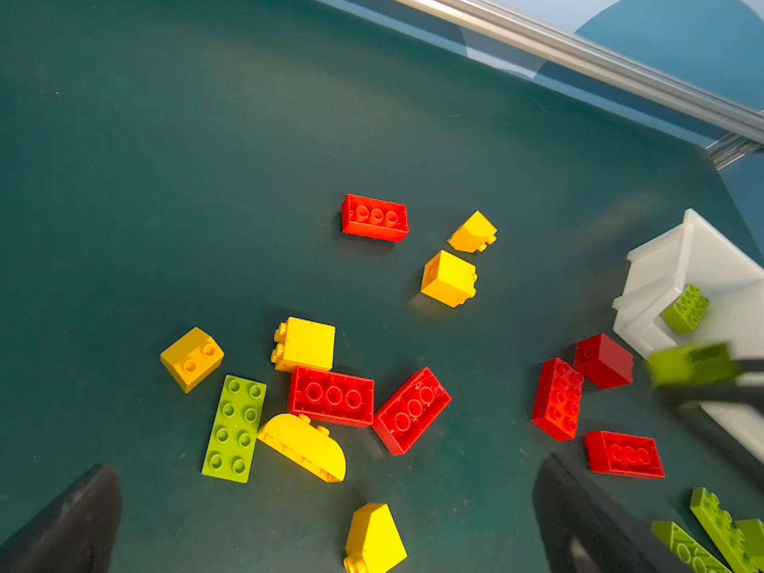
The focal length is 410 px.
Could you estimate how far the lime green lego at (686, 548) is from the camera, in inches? 13.6 inches.
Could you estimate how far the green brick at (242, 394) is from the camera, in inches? 11.8 inches.
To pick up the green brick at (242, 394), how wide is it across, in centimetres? 3.1 centimetres.
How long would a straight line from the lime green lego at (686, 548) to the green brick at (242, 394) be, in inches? 15.5 inches.
